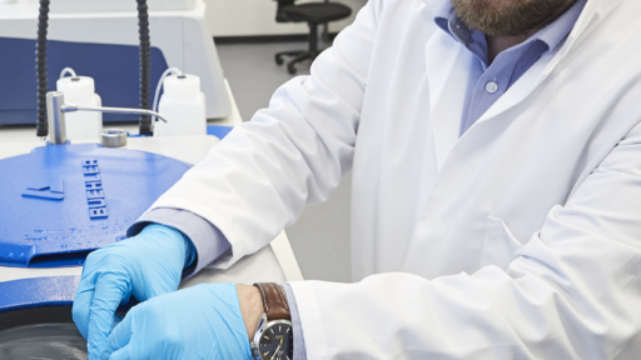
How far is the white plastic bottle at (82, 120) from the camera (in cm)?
137.1
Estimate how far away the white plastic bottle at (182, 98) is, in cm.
137.3
